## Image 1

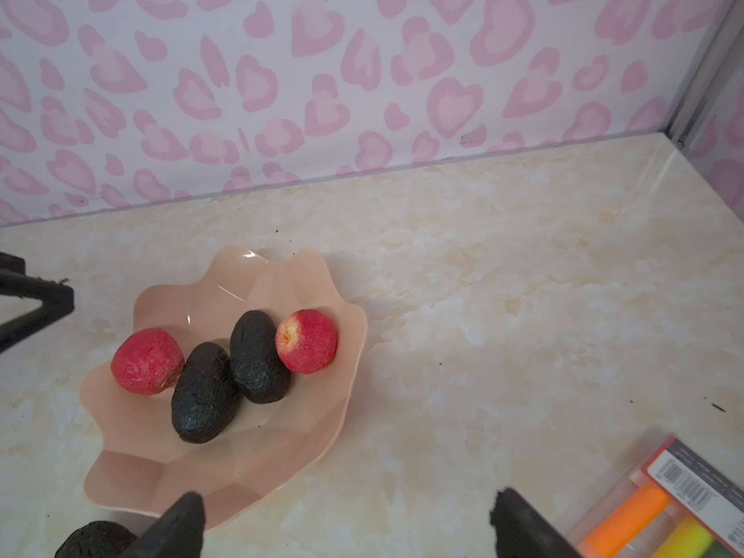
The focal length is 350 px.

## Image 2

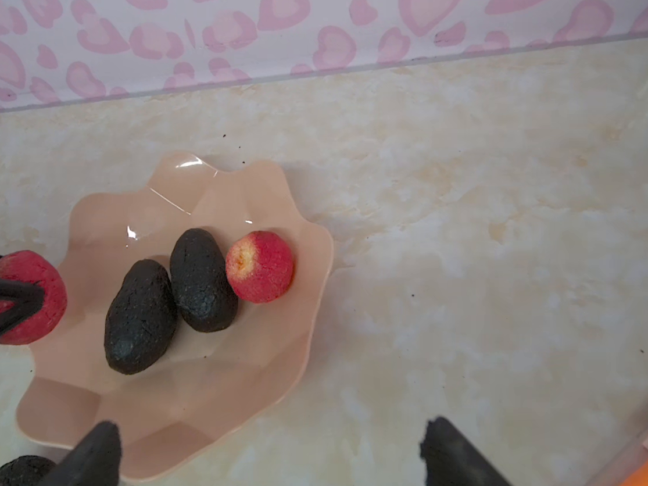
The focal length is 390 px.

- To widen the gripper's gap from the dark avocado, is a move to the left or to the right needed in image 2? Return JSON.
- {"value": "right"}
